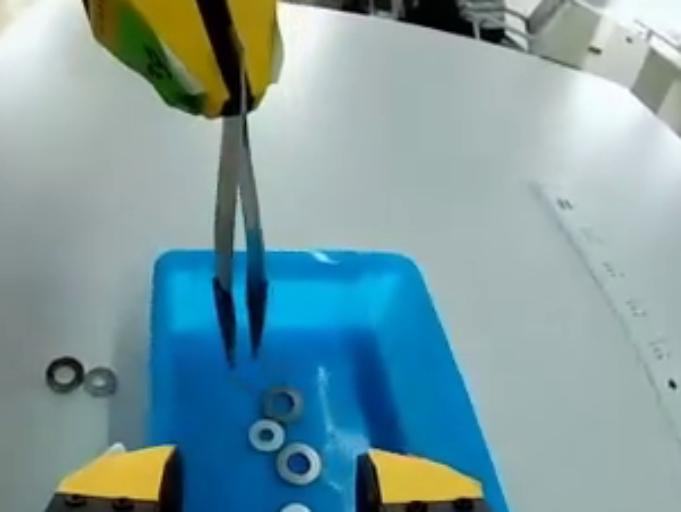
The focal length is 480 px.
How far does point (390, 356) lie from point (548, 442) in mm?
107

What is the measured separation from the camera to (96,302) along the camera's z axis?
0.227m

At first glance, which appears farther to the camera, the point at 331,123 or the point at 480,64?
the point at 480,64

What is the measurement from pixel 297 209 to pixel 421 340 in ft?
0.476

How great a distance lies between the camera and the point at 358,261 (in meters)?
0.226

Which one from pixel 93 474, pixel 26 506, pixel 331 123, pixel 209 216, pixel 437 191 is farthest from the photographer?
pixel 331 123

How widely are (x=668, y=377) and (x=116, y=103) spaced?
0.506 m

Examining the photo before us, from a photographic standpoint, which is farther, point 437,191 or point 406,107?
point 406,107

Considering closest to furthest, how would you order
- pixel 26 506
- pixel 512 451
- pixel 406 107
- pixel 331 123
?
pixel 26 506, pixel 512 451, pixel 331 123, pixel 406 107

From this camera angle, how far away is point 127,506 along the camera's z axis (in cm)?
7.5

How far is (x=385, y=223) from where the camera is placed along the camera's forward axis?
0.335 metres

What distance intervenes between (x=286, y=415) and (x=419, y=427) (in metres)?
0.061

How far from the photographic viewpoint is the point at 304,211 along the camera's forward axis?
1.055 feet

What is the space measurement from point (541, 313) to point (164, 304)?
0.245 meters

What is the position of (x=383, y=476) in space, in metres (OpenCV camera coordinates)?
(0.010, 0.047, 0.095)

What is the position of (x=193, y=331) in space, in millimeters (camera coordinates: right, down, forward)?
(-71, 38, 224)

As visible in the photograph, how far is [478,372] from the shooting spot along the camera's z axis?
10.26 inches

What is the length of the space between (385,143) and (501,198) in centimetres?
11.3

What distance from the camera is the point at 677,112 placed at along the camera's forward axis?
2507 millimetres

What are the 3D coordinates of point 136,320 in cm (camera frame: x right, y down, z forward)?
(-10.3, 3.4, 22.7)

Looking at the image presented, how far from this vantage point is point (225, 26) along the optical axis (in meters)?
0.099

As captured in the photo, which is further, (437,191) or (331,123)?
(331,123)

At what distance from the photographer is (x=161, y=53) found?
0.299ft
